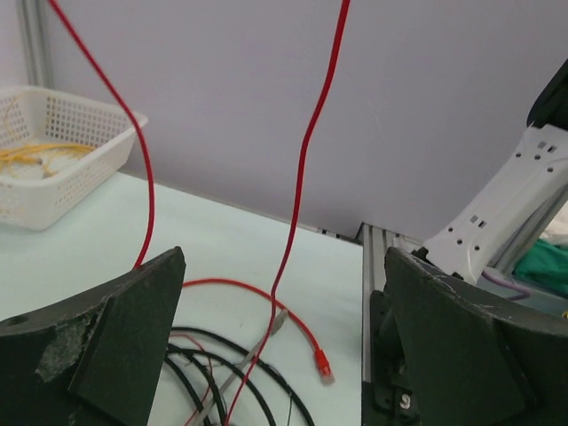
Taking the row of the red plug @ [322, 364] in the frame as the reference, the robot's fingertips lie above it.
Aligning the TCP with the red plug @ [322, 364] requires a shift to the right.
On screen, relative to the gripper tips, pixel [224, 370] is lower.
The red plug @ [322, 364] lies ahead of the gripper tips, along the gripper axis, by 4.6 cm.
